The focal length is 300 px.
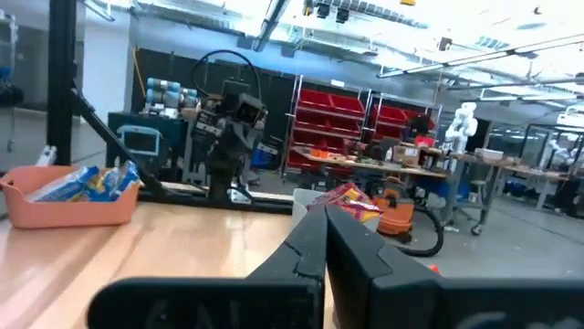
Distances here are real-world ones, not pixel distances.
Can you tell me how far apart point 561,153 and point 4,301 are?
7.240 m

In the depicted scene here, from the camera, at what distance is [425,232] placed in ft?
11.088

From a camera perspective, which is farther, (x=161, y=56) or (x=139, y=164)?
(x=161, y=56)

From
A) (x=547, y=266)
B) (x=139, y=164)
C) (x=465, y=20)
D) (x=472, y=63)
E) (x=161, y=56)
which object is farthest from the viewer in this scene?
(x=472, y=63)

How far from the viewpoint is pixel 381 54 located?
17.598 ft

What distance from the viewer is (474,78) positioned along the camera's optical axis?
5.506 meters

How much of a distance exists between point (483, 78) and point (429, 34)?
5.430ft

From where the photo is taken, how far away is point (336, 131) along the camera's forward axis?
15.616 feet

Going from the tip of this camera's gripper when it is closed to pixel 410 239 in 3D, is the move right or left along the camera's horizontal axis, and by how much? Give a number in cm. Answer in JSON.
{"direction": "right", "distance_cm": 121.0}

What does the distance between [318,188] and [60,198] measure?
265.3cm

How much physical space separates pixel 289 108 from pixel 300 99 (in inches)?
11.67

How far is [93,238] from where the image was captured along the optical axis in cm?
50.3

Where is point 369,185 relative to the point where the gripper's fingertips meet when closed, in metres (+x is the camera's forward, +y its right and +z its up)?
(3.166, 0.843, -0.194)

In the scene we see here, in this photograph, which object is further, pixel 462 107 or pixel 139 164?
pixel 462 107

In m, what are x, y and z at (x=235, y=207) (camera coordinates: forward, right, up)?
(0.752, -0.144, -0.105)

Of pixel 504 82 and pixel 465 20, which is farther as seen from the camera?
pixel 504 82

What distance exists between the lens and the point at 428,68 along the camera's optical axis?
5.325 metres

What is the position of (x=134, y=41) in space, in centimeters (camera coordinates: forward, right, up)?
(504.4, -272.8, 216.3)

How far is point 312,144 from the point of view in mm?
4682

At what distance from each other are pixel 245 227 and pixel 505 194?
7590 millimetres

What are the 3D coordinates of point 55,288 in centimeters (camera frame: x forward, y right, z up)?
(36.9, -30.0, -15.4)

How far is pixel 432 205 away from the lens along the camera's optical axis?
13.227 feet

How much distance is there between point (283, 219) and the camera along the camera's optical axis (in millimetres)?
743

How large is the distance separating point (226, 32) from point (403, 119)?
3.396 metres

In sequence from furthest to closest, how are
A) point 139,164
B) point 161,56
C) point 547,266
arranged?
1. point 161,56
2. point 547,266
3. point 139,164

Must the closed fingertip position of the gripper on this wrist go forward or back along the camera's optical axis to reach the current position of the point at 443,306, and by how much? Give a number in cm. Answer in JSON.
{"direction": "back", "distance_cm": 7.4}

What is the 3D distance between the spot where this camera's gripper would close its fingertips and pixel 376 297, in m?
0.054
